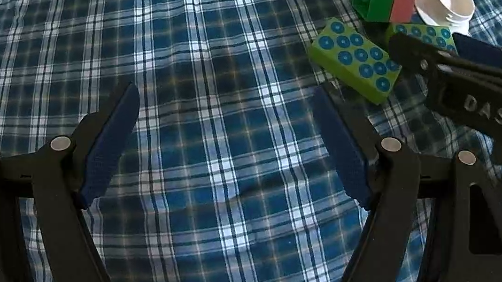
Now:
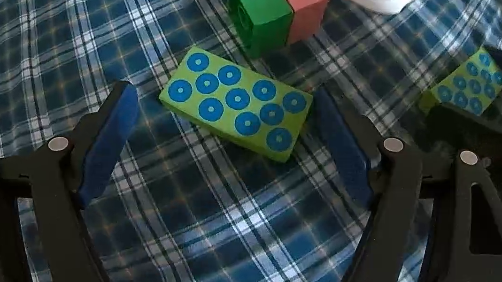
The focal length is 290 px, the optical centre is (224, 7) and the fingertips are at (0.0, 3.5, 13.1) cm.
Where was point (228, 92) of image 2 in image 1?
[356, 49]
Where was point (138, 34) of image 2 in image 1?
[288, 2]
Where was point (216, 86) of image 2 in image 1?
[348, 44]
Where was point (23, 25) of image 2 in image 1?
out of view
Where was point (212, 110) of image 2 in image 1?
[345, 58]
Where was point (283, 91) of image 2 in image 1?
[387, 57]
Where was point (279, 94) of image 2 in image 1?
[384, 57]
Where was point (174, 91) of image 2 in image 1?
[322, 42]
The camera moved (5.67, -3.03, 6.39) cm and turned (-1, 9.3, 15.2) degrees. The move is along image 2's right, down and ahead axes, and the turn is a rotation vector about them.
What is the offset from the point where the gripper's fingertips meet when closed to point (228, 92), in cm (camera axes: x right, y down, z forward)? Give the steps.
Same point in image 1: (356, 49)
Lens distortion: too large to triangulate
Estimated depth: about 11.6 cm
Right of the camera = (x - centre x) * depth / focal length = (228 - 224) * 11.6 / 290 = 0.2 cm
Down from the camera = (y - centre y) * depth / focal length = (92 - 7) * 11.6 / 290 = 3.4 cm
Offset = (right, down, depth) - fingertips = (0.2, 3.4, 11.6) - (0.0, 3.5, 13.1) = (0.2, -0.1, -1.5) cm
Would closing now pinch that exact spot? yes
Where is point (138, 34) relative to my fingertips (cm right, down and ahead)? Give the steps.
Same point in image 1: (288, 2)
Lens distortion: small
Without the rotation = (288, 2) rotated by (1, -9.3, -15.2) degrees = (236, -13)
Disparity in x = 236 - 138 = 98 px
Pixels from centre = 236 - 224 = 12 px
Depth = (focal length * move right - pixels from centre * move ahead) / disparity = (290 * 5.67 - 12 * 6.39) / 98 = (1644.3 - 76.68) / 98 = 1567.62 / 98 = 16.0 cm
Right of the camera = (x - centre x) * depth / focal length = (138 - 224) * 16.0 / 290 = -4.7 cm
Down from the camera = (y - centre y) * depth / focal length = (34 - 7) * 16.0 / 290 = 1.5 cm
Offset = (right, down, depth) - fingertips = (-4.7, 1.5, 16.0) - (0.0, 3.5, 13.1) = (-4.7, -2.0, 2.9) cm
Would closing now pinch that exact spot? no
